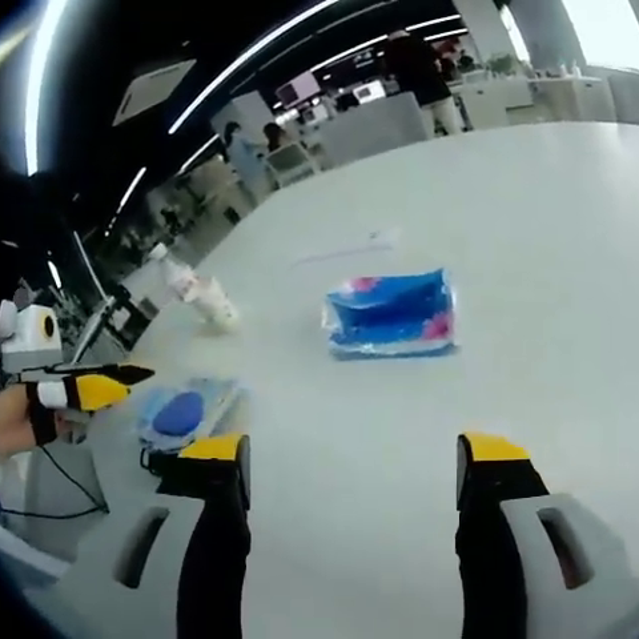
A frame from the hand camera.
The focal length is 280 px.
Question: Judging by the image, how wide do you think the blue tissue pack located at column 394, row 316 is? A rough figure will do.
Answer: Roughly 13 centimetres.

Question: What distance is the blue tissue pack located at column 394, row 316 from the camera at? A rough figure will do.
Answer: Roughly 28 centimetres.

